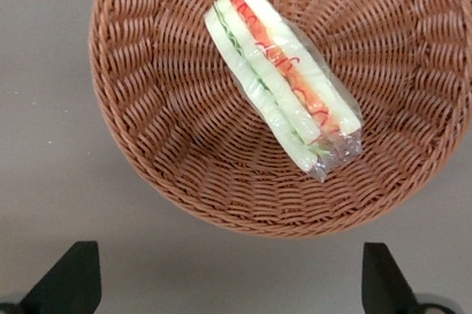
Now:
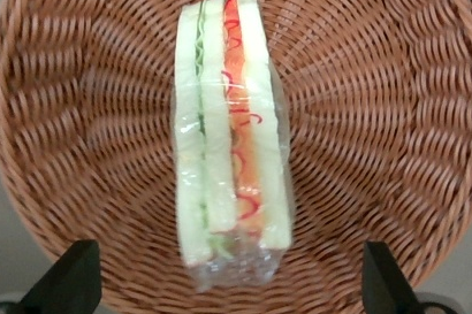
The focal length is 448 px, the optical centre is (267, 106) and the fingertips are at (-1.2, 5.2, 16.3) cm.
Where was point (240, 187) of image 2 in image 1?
[309, 107]
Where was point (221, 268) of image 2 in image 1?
[327, 162]
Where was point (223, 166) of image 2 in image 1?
[292, 101]
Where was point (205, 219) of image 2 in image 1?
[300, 138]
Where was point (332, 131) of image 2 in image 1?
[354, 36]
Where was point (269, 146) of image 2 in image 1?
[313, 72]
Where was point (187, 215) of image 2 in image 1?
[287, 143]
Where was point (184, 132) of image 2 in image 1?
[256, 96]
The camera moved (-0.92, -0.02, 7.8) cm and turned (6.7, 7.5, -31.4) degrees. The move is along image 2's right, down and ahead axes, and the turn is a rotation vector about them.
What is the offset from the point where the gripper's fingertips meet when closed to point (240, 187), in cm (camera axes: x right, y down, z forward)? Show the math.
Same point in image 1: (309, 107)
Lens distortion: small
Without the rotation = (309, 107) rotated by (-6.7, -7.5, 31.4) degrees = (232, 163)
Parallax in y = 163 - 187 = -24 px
Pixels from centre = 163 - 106 = 57 px
Depth = (focal length · move down - pixels from centre · move ahead) / parallax = (448 · (-0.02) - 57 · 7.8) / (-24) = (-8.96 - 444.6) / (-24) = -453.56 / (-24) = 18.9 cm
Right of the camera = (x - centre x) · depth / focal length = (240 - 267) · 18.9 / 448 = -1.1 cm
Down from the camera = (y - centre y) · depth / focal length = (187 - 106) · 18.9 / 448 = 3.4 cm
Offset = (right, down, depth) - fingertips = (-1.1, 3.4, 18.9) - (-1.2, 5.2, 16.3) = (0.1, -1.8, 2.6) cm
Would closing now pinch that exact spot? no
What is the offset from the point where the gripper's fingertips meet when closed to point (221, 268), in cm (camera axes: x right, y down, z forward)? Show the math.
Same point in image 1: (327, 162)
Lens distortion: small
Without the rotation = (327, 162) rotated by (-6.7, -7.5, 31.4) degrees = (219, 221)
Parallax in y = 221 - 268 = -47 px
Pixels from centre = 221 - 106 = 115 px
Depth = (focal length · move down - pixels from centre · move ahead) / parallax = (448 · (-0.02) - 115 · 7.8) / (-47) = (-8.96 - 897) / (-47) = -905.96 / (-47) = 19.3 cm
Right of the camera = (x - centre x) · depth / focal length = (221 - 267) · 19.3 / 448 = -2.0 cm
Down from the camera = (y - centre y) · depth / focal length = (268 - 106) · 19.3 / 448 = 7.0 cm
Offset = (right, down, depth) - fingertips = (-2.0, 7.0, 19.3) - (-1.2, 5.2, 16.3) = (-0.8, 1.8, 3.0) cm
Would closing now pinch that exact spot? no
